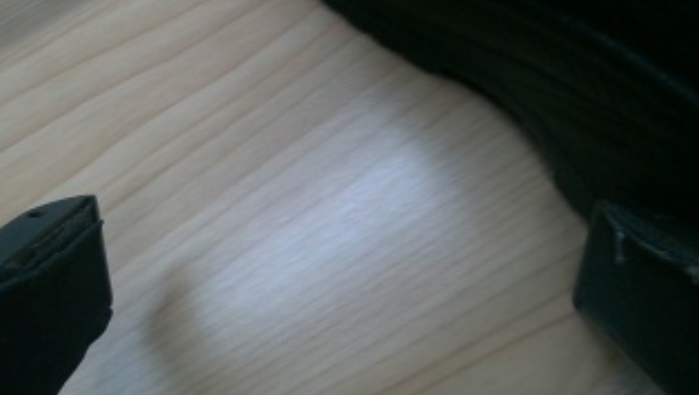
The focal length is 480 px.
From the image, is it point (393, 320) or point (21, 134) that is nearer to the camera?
point (393, 320)

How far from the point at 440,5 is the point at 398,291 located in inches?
2.31

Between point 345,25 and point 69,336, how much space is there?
0.330ft

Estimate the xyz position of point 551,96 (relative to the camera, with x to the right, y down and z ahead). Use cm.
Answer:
(3.7, -1.8, 9.2)

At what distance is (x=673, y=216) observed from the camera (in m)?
0.08

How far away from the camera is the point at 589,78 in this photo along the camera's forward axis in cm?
8.4

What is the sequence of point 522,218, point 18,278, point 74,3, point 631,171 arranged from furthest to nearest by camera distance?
1. point 74,3
2. point 522,218
3. point 631,171
4. point 18,278

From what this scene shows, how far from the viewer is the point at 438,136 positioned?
119 mm

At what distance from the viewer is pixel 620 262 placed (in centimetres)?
7.7

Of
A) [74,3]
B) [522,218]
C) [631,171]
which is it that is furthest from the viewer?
[74,3]

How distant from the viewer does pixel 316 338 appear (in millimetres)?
102

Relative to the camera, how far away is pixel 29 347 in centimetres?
6.4

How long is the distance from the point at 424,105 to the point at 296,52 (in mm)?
37

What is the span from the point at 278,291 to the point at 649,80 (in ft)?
0.26

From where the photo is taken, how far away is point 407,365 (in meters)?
0.10

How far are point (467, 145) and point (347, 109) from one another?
0.03m

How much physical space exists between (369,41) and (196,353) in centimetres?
8.9

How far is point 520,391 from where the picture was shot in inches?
3.82

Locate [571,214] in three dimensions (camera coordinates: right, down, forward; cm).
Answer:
(4.9, 0.4, 11.0)

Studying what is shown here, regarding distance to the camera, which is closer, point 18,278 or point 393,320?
point 18,278

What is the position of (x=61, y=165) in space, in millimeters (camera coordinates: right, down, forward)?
(-75, -8, 119)

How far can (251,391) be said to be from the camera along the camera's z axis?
98 millimetres

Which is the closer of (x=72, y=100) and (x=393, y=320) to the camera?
(x=393, y=320)
